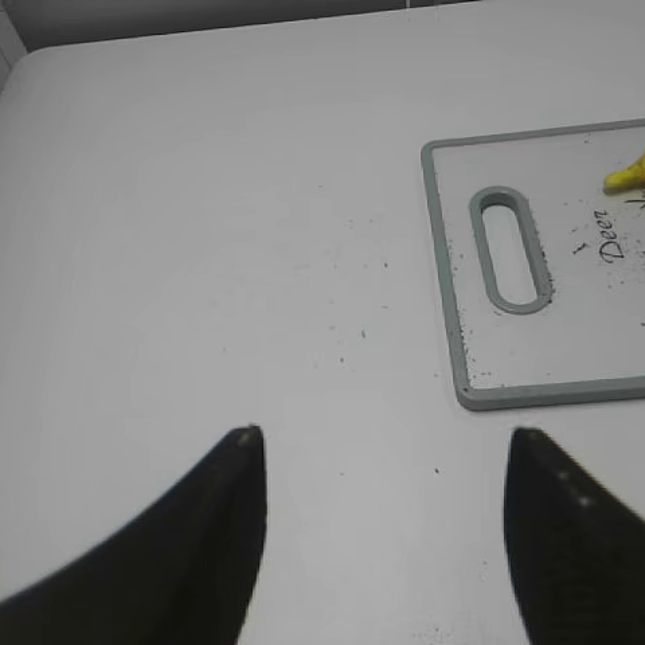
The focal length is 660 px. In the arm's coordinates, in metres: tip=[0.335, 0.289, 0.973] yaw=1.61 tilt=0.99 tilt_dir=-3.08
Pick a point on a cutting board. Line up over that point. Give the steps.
Cutting board: pixel (586, 294)
Where the gripper would land: below the picture
Error right in the picture ~ 0.117 m
Error up in the picture ~ 0.199 m
Picture right, in the arm's axes = (cos(yaw), sin(yaw)) = (cos(1.61), sin(1.61)) = (-0.039, 0.999)
Picture up, in the arm's axes = (-sin(yaw), cos(yaw)) = (-0.999, -0.039)
Move = error right * picture right + error up * picture up = 0.117 * (-0.039, 0.999) + 0.199 * (-0.999, -0.039) = (-0.203, 0.109) m
Goal = tip + move = (0.335, 0.289) + (-0.203, 0.109) = (0.132, 0.398) m
Distance to move = sqrt((-0.203)**2 + 0.109**2) = 0.230 m
Lined up already (within 0.02 m)? 0.230 >= 0.02, so no
